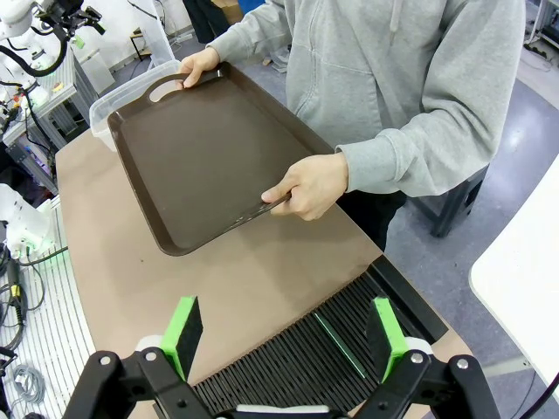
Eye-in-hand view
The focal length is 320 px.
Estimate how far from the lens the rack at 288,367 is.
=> 47.3cm
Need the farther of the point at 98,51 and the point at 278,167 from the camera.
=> the point at 98,51
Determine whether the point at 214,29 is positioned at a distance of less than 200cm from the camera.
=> no
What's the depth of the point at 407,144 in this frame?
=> 38.8cm
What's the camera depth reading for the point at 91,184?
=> 78.0cm
